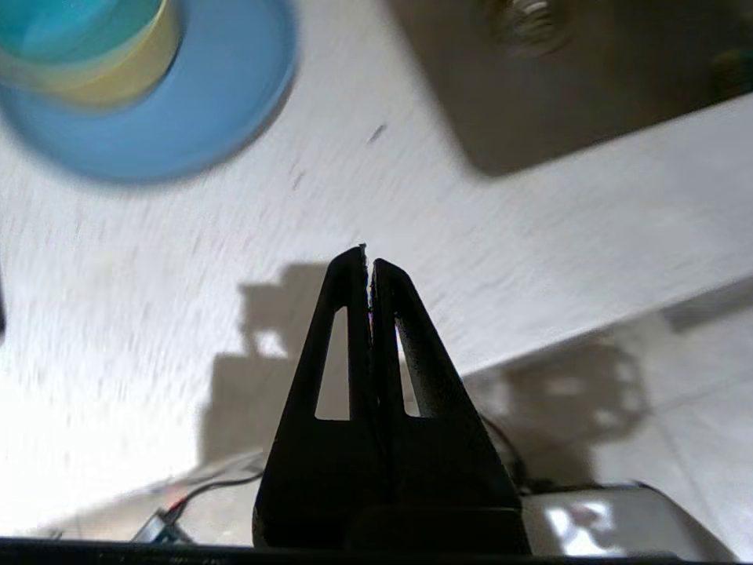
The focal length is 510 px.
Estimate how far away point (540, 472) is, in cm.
99.6
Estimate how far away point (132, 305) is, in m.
0.302
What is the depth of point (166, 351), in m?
0.293
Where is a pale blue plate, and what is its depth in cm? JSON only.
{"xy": [165, 138], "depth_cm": 33.4}
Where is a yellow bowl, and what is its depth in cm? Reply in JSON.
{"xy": [98, 83], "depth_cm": 29.9}
